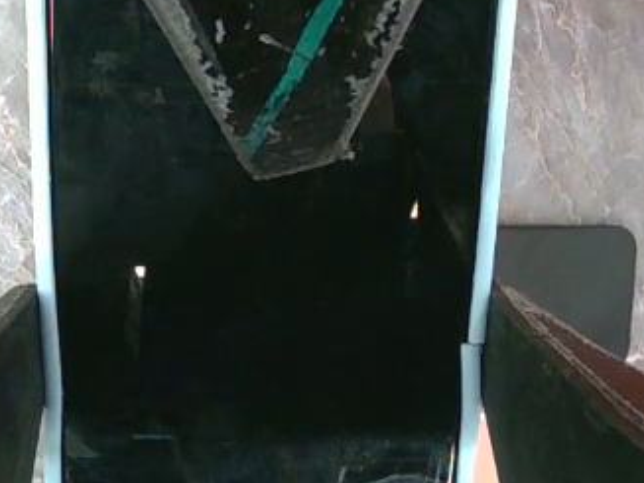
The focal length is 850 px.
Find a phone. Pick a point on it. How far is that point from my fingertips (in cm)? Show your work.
Where the fingertips would meet: pixel (266, 305), depth ≈ 14.9 cm
Phone: pixel (260, 306), depth ≈ 13.7 cm
Ahead = object depth - fingertip depth = 13.7 - 14.9 = -1.2 cm
Right of the fingertips ≈ -0.1 cm
Down from the fingertips ≈ -0.1 cm
Total distance = √(ahead² + right² + down²) = √((-1.2)² + (-0.1)² + (-0.1)²) = 1.2 cm
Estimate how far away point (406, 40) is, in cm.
13.0
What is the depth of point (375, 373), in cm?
14.0
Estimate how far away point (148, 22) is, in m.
0.128
